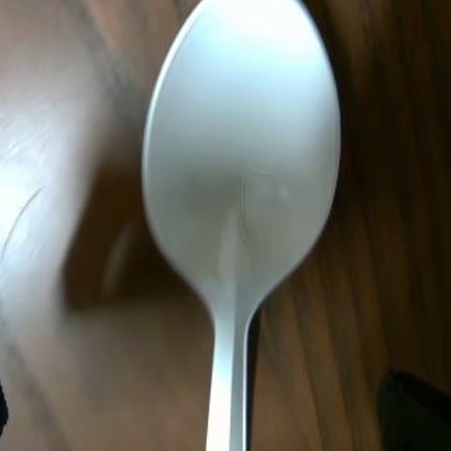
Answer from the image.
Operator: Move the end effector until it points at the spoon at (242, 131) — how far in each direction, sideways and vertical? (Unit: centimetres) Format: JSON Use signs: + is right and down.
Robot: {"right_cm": 1.2, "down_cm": -5.1}
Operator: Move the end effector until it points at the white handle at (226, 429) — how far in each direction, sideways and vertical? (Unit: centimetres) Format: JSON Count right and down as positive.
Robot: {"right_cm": 1.2, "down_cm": 3.1}
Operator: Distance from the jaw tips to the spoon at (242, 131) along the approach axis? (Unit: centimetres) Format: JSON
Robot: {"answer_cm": 1.7}
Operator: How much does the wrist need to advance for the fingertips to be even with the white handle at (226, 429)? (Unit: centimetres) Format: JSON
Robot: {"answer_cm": 1.8}
